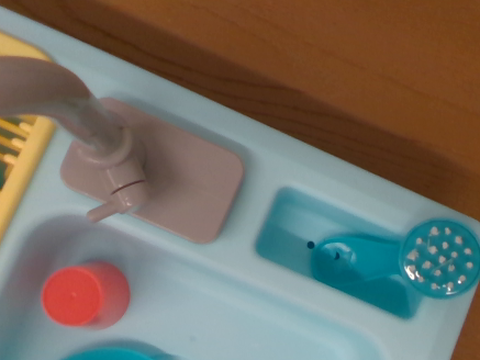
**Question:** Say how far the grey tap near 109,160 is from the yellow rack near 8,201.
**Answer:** 78 millimetres

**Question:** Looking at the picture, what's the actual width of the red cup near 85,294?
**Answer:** 31 millimetres

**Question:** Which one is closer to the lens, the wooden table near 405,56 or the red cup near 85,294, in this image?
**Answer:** The red cup

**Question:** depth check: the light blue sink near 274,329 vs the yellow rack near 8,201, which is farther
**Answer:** The light blue sink

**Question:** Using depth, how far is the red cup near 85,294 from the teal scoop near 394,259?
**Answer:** 163 millimetres

